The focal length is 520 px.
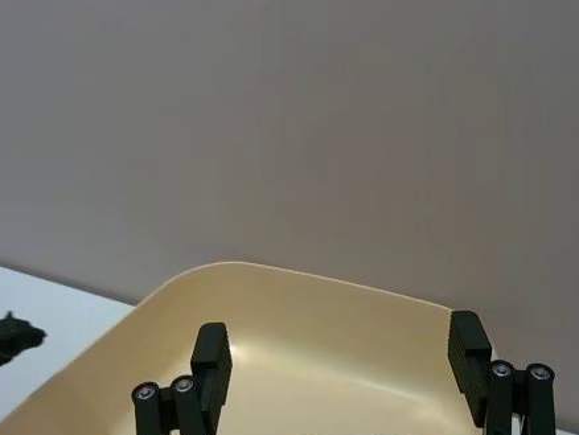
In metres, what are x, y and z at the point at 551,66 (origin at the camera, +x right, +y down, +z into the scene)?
(0.124, -0.071, 0.237)

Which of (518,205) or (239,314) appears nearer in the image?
(518,205)

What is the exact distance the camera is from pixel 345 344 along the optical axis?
384mm

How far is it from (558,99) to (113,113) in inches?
11.99

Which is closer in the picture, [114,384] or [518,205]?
[518,205]

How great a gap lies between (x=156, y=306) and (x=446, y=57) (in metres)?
0.258

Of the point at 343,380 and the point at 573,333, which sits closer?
the point at 573,333

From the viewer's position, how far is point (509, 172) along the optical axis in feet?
0.893

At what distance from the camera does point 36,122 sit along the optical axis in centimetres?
44.7

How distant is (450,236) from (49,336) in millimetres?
377

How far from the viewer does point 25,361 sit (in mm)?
464

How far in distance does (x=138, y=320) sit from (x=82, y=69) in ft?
0.613

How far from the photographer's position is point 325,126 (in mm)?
315

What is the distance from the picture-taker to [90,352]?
0.338 metres

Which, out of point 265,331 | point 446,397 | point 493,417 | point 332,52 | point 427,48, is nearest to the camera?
point 493,417

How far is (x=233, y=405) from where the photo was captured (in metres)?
0.383

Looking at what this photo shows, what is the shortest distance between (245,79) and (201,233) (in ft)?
0.466

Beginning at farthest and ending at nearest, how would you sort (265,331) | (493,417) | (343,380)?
(265,331) → (343,380) → (493,417)

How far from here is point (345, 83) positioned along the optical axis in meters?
0.294

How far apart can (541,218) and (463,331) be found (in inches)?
5.64

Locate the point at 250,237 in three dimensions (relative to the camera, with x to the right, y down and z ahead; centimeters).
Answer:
(-2.9, 1.5, 39.6)

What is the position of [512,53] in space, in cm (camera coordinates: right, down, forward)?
(10.7, -7.9, 24.3)

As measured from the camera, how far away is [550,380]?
0.141 meters
